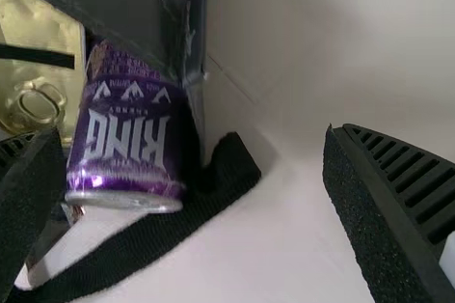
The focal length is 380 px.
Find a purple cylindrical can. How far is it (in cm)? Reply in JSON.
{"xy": [127, 158], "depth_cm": 15.7}
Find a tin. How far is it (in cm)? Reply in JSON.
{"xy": [29, 45], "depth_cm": 19.0}
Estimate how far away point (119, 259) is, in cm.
20.8
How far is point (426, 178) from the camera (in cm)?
8.3
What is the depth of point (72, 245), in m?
0.230
